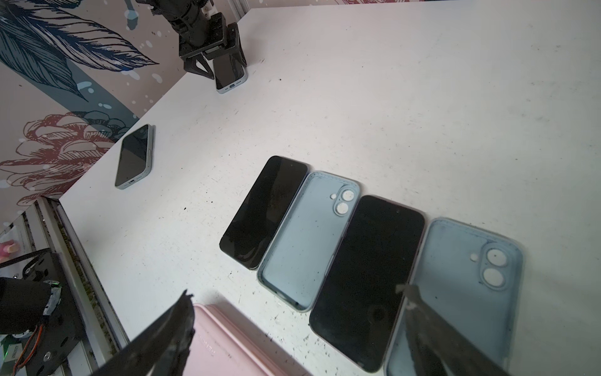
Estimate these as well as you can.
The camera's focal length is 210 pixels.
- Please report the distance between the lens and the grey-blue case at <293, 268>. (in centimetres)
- 24.1 centimetres.
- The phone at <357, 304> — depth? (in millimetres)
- 203 millimetres.
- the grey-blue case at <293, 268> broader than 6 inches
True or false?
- False.
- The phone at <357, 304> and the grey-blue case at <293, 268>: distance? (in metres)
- 0.076 metres.
